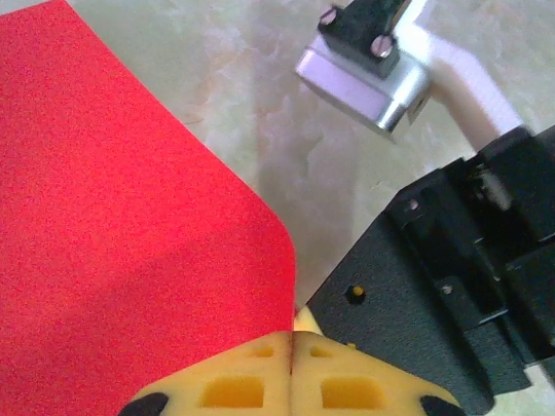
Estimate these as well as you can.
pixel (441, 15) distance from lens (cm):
30.3
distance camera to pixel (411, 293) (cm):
11.2
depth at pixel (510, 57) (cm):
32.4
